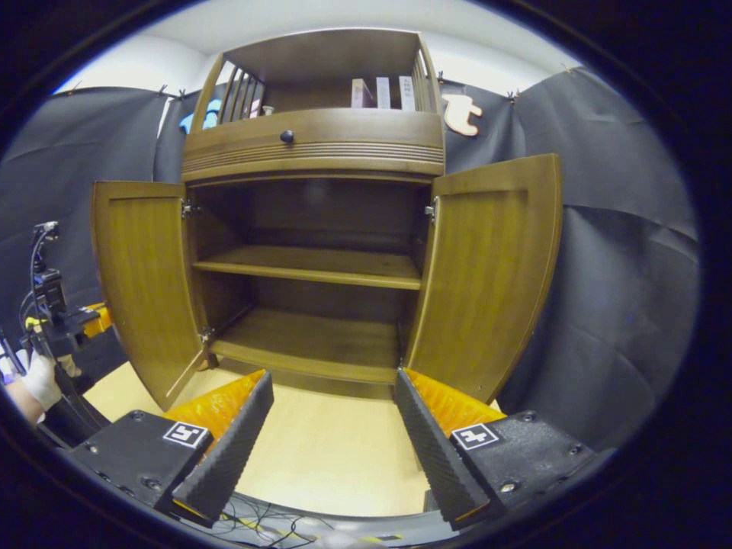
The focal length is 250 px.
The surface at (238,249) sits 0.643 meters from the camera.
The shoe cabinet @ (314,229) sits 0.764 meters from the camera.
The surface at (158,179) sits 0.736 meters from the camera.
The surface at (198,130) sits 0.363 meters from the camera.
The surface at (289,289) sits 0.842 meters from the camera.
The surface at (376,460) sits 0.375 meters from the camera.
